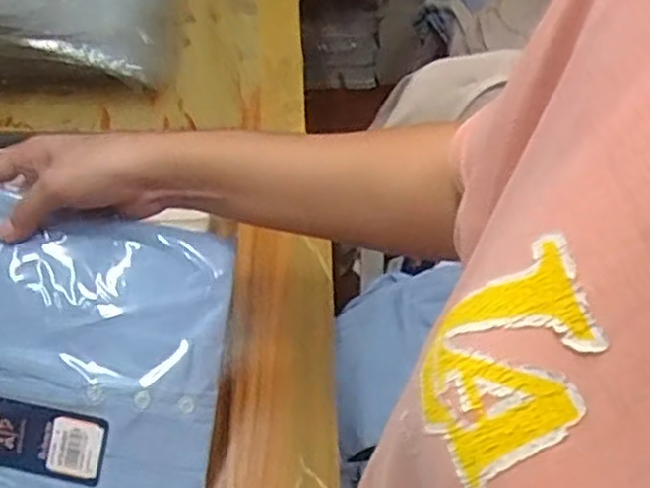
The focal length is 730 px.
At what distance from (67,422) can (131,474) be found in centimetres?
5.2

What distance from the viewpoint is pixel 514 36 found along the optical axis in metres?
1.687

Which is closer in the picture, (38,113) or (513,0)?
(38,113)

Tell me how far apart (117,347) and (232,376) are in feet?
0.347

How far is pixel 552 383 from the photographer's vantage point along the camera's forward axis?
19.5cm

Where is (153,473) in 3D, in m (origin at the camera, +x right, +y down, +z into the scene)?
(-0.108, 0.145, 0.444)

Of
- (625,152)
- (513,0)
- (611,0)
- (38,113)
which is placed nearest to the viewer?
(625,152)

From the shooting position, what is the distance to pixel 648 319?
0.181 meters

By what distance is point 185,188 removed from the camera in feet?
1.447

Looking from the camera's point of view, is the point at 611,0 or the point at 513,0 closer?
the point at 611,0

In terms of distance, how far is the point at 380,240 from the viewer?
1.504 ft

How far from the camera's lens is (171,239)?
45.8 centimetres

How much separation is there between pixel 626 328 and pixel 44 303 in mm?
357

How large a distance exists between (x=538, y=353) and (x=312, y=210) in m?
0.267

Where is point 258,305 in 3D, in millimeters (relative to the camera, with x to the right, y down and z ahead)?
(-52, 48, 566)

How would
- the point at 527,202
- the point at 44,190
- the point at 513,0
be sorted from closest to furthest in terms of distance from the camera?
the point at 527,202
the point at 44,190
the point at 513,0

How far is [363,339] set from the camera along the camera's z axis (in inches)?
40.97

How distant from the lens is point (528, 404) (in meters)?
0.199

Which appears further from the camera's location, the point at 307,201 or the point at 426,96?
the point at 426,96

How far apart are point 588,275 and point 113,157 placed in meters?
0.304

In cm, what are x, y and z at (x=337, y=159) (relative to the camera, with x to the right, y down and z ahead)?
(0.7, -5.1, 44.4)

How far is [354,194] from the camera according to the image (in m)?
0.445

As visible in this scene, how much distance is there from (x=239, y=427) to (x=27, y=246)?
0.620 ft
